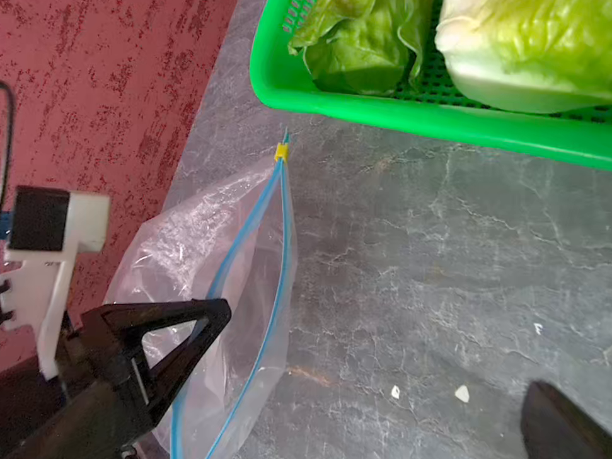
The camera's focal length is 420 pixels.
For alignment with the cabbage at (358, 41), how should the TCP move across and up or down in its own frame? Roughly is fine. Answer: To center the cabbage at (358, 41) on the tool axis, the gripper moves 0.03 metres right and 0.03 metres up.
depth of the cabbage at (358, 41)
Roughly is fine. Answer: Looking through the camera, the cabbage at (358, 41) is about 0.29 metres away.
